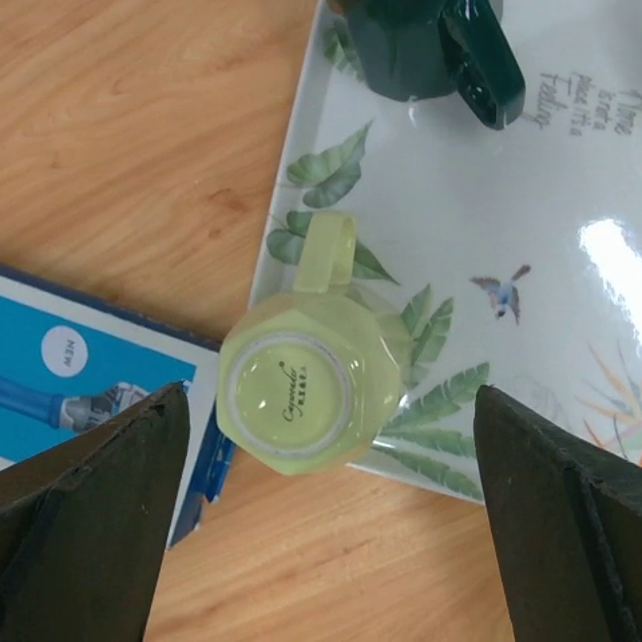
From the wrist camera's view, if the gripper slides right, is it moving away from or toward the handle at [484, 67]? Answer: toward
In a left-to-right scan of the image, is the leaf-print tray at [630, 280] met after or before the midpoint? Answer: after
Moving sideways, through which edge could the leaf-print tray at [630, 280] leave the frame after the shorter trip: right or left? Answer: right
When listing objects in order starting from the image's right edge, does the handle come after or before the gripper? Answer: before
